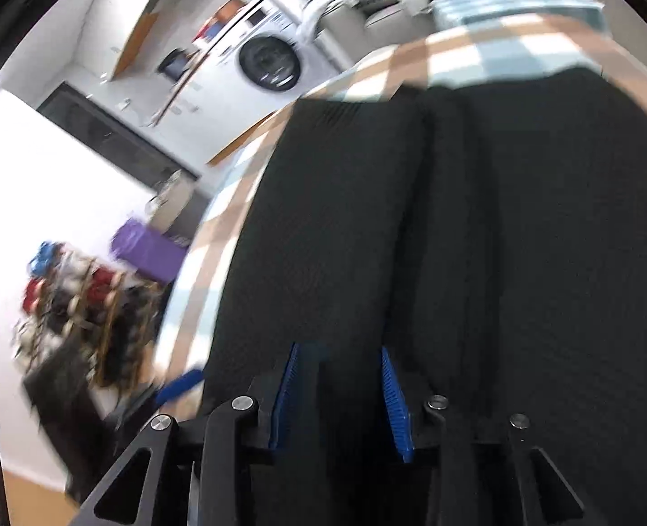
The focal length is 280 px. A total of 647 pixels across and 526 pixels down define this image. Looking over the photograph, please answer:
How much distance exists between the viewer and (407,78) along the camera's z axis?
0.276 m

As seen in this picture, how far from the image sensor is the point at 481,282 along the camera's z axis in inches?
4.95

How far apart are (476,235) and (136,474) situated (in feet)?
0.599

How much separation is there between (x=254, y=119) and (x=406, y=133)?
2591mm

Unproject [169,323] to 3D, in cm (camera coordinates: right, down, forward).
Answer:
(-24.6, 9.2, 38.5)

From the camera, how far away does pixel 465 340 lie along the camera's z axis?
0.115 metres

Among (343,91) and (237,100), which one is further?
(237,100)

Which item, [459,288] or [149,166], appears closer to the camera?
[459,288]

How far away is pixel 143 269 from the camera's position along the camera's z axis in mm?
1399

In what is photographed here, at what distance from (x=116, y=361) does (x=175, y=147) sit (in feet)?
7.425

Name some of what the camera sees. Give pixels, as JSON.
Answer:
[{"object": "shoe rack", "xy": [78, 306]}]

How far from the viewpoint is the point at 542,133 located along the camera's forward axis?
0.136 m

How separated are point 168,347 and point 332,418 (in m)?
0.344

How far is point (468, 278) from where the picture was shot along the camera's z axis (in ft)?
0.419

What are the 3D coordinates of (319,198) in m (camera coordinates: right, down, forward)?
(-0.003, -0.050, 0.208)

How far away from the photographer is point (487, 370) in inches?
4.23

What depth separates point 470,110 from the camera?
186 mm

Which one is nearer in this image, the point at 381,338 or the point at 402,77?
the point at 381,338
